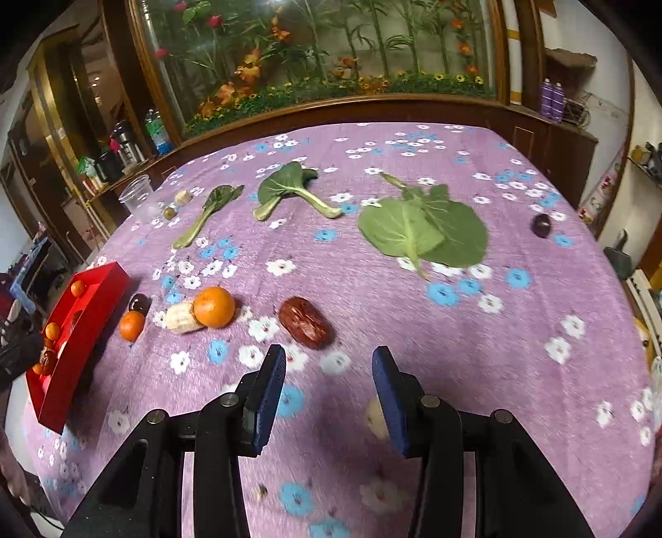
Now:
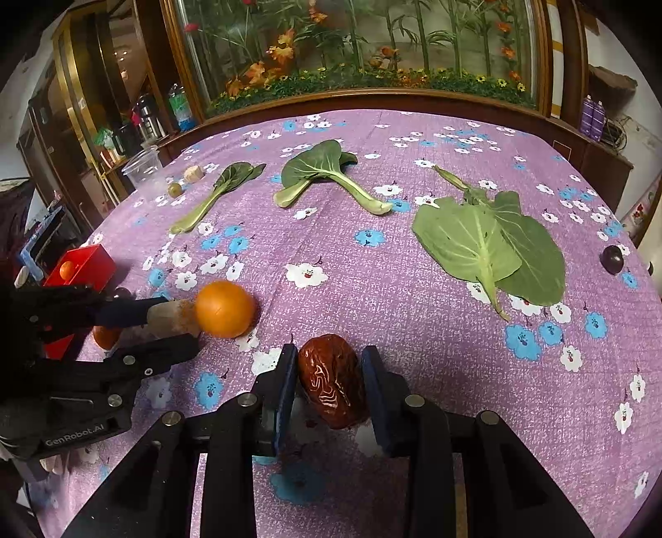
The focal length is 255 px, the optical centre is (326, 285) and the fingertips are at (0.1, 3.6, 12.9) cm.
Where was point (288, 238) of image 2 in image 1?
[266, 243]
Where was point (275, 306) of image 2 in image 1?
[261, 290]
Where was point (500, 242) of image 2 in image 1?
[424, 225]
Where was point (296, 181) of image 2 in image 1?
[269, 198]
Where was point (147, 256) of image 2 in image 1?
[154, 269]
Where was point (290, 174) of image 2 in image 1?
[264, 193]
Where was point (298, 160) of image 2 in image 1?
[270, 180]
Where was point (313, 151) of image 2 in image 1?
[282, 171]
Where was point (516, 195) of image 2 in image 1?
[446, 186]
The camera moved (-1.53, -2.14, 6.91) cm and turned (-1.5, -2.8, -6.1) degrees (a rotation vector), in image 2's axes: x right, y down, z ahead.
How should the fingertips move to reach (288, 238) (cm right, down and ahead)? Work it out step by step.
In image 1: (266, 243)
Lens distortion: small
With the camera's turn undone = (266, 243) rotated by (1.5, 2.8, 6.1) degrees = (284, 231)
Disparity in y = 231 − 238 = -7 px, too small to triangulate
Depth ≈ 20.0 cm
Right of the camera = (x − centre x) × depth ÷ focal length = (288 − 326) × 20.0 ÷ 255 = -3.0 cm
Down from the camera = (y − centre y) × depth ÷ focal length = (238 − 285) × 20.0 ÷ 255 = -3.7 cm
Offset = (right, down, depth) − fingertips = (-3.0, -3.7, 20.0) − (0.1, 3.6, 12.9) = (-3.1, -7.3, 7.1) cm
Between the fingers? no
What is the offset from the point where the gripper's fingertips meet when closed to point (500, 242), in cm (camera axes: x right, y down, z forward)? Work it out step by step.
In image 1: (424, 225)
Lens distortion: too large to triangulate
Depth ≈ 14.9 cm
Right of the camera ≈ 12.4 cm
Down from the camera ≈ -3.0 cm
Offset = (right, down, depth) − fingertips = (12.4, -3.0, 14.9) − (0.1, 3.6, 12.9) = (12.3, -6.6, 2.0) cm
Between the fingers? no
